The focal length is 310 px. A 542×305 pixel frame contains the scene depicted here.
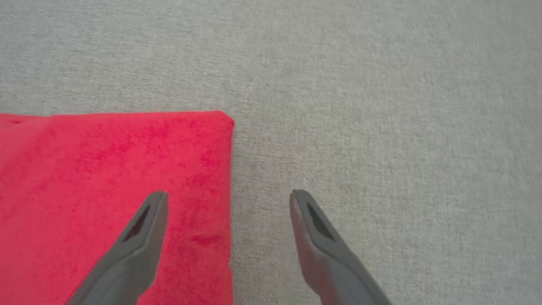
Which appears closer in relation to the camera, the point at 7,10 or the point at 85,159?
the point at 85,159

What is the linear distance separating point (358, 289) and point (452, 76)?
0.692ft

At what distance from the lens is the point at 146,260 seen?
7.8cm

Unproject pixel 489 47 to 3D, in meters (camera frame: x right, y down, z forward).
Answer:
(0.164, -0.079, 0.247)

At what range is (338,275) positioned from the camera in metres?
0.07

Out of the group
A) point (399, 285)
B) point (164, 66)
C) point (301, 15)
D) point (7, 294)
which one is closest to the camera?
point (7, 294)

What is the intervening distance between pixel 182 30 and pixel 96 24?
0.226 ft

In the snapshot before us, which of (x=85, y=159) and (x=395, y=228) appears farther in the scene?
(x=395, y=228)

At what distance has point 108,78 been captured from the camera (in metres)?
0.21

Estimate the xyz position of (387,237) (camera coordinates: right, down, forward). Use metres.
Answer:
(0.067, 0.050, 0.183)

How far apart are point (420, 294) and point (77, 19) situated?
0.994ft

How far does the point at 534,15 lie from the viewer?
27.0 cm

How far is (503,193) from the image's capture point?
0.20 metres

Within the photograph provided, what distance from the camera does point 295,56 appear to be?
0.749ft

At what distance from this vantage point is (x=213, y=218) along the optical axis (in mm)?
160

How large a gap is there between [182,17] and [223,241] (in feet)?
0.58

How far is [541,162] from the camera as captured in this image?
8.29 inches

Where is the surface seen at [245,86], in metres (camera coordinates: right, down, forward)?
(-0.018, -0.046, 0.214)

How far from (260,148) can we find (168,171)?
0.201ft

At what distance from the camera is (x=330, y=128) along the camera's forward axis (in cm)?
20.6

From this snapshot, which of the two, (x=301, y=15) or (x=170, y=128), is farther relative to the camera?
(x=301, y=15)

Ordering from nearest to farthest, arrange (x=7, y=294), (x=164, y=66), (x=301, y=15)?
1. (x=7, y=294)
2. (x=164, y=66)
3. (x=301, y=15)

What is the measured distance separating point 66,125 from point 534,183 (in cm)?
28.8
